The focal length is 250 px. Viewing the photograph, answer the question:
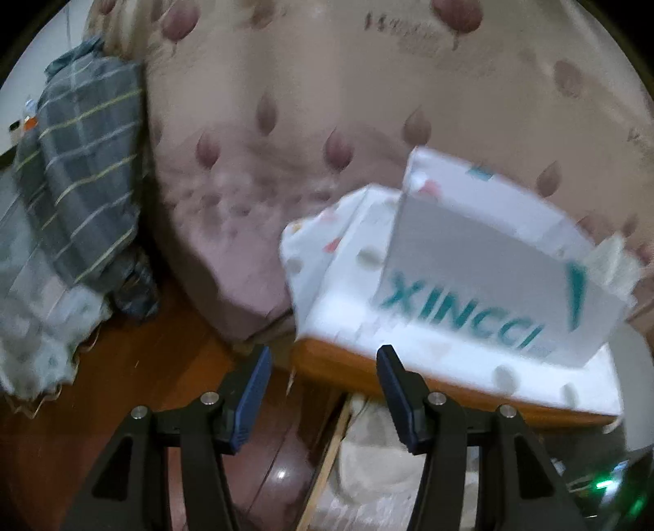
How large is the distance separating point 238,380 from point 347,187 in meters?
0.485

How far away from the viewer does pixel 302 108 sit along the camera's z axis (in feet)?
1.282

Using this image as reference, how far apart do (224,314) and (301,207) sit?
321mm

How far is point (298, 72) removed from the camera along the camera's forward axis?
344mm

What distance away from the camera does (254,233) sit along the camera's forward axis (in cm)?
54.4

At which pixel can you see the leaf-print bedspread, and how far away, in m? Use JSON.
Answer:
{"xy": [327, 102], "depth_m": 0.381}

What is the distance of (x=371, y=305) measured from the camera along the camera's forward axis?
0.228 meters

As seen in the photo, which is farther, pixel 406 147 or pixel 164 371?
pixel 164 371

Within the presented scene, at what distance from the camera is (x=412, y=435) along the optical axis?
0.064 meters

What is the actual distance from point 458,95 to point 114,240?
0.863m

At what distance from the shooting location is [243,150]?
17.86 inches

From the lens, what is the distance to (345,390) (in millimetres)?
190

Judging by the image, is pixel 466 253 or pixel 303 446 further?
pixel 303 446

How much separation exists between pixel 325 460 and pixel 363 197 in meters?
0.424

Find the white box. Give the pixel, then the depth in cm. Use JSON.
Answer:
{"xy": [482, 282], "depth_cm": 17.0}

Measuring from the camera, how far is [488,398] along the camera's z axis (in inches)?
6.37

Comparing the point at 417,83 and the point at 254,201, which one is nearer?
the point at 417,83

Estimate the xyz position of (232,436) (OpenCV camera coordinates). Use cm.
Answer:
(-2.8, 4.8, 6.3)

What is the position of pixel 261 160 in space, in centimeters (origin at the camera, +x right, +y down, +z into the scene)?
(-12.7, -24.8, 46.3)
